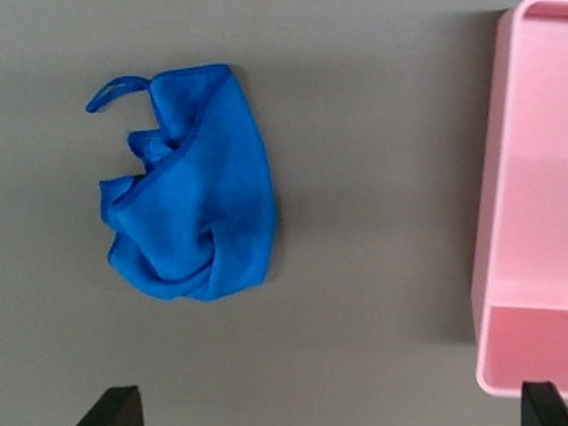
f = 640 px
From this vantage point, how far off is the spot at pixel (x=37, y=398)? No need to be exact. Depth: 0.57 m.
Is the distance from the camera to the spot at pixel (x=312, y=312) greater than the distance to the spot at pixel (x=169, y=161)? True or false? True
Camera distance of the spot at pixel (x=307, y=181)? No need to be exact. Somewhere near 0.47 m.
